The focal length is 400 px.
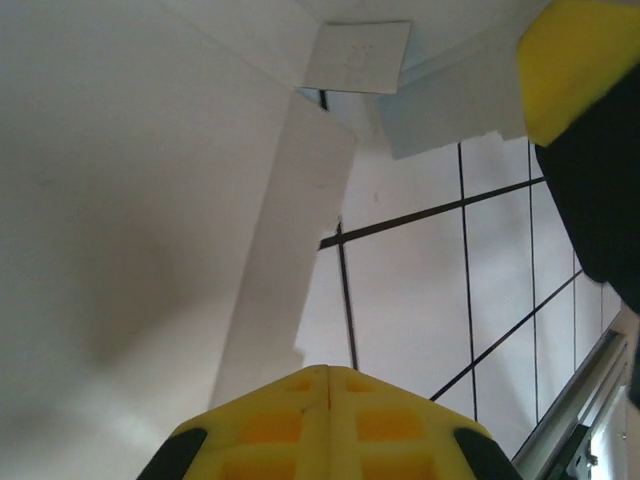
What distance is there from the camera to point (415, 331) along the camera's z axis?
0.198m

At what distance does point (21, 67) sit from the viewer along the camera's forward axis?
0.292 feet

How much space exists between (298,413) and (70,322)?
6.5 centimetres

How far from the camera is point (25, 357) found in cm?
9.2

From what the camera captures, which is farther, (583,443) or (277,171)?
(583,443)

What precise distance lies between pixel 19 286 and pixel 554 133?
13.0cm

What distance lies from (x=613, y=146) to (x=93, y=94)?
4.80 inches

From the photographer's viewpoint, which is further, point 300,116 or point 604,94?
point 300,116

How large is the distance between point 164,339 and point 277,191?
0.060 metres

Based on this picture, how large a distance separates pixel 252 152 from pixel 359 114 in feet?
0.184

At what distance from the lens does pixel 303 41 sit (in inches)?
5.61

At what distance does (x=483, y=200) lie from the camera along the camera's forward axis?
240mm

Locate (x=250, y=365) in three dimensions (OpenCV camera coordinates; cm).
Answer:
(-2.3, 4.2, 13.4)

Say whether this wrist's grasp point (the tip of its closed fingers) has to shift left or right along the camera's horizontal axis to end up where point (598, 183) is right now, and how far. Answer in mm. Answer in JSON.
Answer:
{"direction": "right", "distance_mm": 61}

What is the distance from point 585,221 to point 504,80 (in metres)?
0.051

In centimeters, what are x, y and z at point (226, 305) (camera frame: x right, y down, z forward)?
(-2.9, 2.0, 12.7)

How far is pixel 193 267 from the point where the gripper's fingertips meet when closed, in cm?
5.3

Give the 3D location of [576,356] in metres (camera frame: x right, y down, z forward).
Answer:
(0.257, 0.113, 0.389)

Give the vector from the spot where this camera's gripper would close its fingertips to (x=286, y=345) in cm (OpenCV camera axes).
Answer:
(-1.3, 0.3, 5.0)

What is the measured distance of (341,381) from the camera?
0.267ft

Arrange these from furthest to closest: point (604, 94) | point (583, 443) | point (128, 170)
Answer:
point (583, 443) > point (128, 170) > point (604, 94)

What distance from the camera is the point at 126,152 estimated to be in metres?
0.105

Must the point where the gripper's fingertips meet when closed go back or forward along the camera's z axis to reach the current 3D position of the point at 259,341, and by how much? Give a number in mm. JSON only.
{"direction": "forward", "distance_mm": 42}

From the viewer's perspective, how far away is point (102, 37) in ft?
0.326

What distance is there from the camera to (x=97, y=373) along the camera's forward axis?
103 mm

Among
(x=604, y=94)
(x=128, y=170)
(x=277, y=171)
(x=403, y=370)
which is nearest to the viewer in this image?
(x=604, y=94)

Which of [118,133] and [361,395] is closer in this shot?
[361,395]
